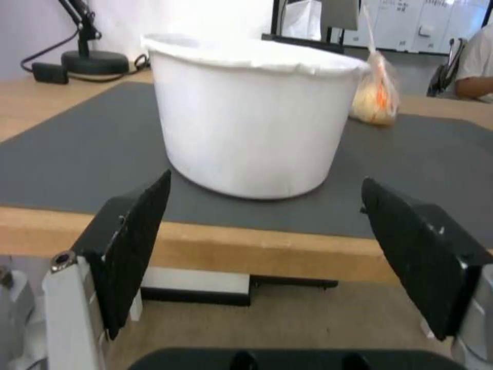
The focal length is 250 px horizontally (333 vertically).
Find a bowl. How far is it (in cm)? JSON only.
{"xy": [252, 117], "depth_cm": 18.2}
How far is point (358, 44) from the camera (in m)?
2.688
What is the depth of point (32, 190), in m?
0.201
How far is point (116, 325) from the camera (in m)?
0.081
